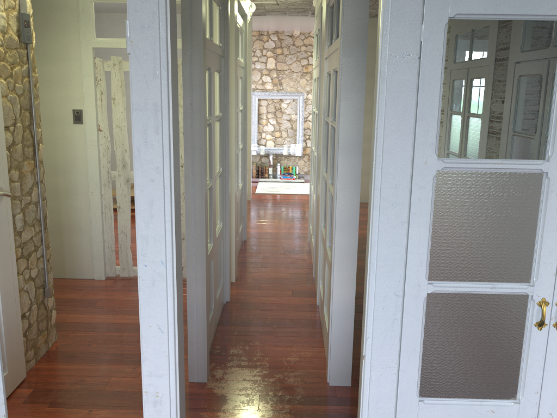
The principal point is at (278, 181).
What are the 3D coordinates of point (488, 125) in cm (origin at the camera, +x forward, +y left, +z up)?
(157, -69, 18)

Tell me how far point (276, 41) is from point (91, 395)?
7.96 meters

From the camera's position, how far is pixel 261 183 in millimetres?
9611

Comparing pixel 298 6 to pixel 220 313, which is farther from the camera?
pixel 298 6

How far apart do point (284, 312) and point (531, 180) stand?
9.19ft

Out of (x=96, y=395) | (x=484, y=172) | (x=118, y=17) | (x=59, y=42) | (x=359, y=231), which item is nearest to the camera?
(x=484, y=172)

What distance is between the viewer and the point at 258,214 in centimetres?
723

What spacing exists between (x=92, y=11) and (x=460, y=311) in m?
3.92

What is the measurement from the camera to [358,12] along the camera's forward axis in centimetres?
263

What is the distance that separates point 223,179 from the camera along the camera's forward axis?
3.97 metres

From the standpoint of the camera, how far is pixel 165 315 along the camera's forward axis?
1690 millimetres

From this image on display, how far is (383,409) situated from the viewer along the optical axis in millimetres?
1742

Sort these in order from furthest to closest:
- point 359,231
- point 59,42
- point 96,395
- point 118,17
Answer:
1. point 118,17
2. point 359,231
3. point 59,42
4. point 96,395

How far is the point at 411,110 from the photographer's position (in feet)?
5.06

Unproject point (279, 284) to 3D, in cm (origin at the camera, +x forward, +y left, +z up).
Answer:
(463, -1, -98)

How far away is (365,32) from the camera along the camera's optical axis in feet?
8.70

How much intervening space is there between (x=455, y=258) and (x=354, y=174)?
3.91 ft

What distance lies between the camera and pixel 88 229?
15.1ft

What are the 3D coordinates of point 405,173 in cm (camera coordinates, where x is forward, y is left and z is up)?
(158, -42, 3)

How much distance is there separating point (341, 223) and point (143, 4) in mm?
1763

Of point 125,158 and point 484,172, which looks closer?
point 484,172

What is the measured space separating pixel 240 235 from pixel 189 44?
3191mm
